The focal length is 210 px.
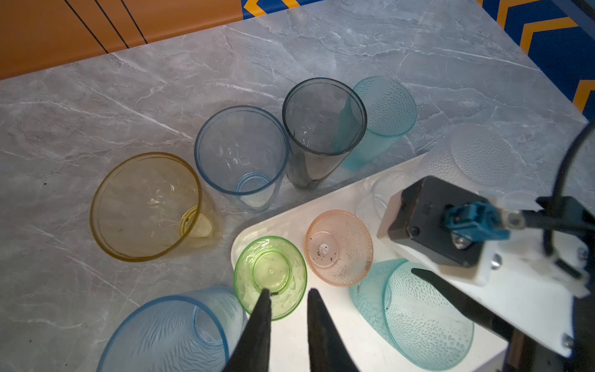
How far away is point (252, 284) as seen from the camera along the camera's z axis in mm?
266

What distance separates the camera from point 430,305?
0.218 m

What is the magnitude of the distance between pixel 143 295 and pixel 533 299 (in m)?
0.360

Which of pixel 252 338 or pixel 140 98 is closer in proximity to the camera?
pixel 252 338

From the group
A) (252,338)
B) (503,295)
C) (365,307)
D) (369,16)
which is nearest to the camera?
(252,338)

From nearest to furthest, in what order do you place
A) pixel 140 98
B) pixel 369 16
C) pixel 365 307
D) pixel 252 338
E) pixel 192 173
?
pixel 252 338, pixel 192 173, pixel 365 307, pixel 140 98, pixel 369 16

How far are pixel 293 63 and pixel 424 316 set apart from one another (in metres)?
0.416

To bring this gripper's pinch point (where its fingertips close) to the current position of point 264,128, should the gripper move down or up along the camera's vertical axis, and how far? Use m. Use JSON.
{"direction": "up", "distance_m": 0.102}

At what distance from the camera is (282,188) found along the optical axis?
0.322 meters

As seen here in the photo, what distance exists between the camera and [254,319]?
0.074 m

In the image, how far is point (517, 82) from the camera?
42.7 cm

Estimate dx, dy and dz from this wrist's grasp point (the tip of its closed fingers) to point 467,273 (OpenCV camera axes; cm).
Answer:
(8.5, -1.1, 0.4)

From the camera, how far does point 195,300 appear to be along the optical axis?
0.148 m

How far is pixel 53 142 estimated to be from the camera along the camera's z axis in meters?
0.322

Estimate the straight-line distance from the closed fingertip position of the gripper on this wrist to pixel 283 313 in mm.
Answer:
128

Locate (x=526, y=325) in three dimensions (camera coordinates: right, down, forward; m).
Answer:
(0.116, 0.065, 0.102)

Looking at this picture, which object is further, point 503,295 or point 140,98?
point 140,98

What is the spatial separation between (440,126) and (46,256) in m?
0.632

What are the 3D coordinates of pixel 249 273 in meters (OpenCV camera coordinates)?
(-0.051, 0.106, 0.260)

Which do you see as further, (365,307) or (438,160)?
(438,160)

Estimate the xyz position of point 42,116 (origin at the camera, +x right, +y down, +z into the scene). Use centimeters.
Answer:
(-39.7, -9.8, 33.4)

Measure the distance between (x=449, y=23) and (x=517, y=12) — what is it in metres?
0.191

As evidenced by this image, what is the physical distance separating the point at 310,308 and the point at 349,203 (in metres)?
0.252

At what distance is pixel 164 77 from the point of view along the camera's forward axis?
0.373 meters

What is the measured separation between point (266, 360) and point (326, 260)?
8.90 inches

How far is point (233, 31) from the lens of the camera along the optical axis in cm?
41.9

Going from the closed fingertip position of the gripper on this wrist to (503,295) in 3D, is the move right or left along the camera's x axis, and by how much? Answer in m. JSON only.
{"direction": "right", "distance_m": 0.110}
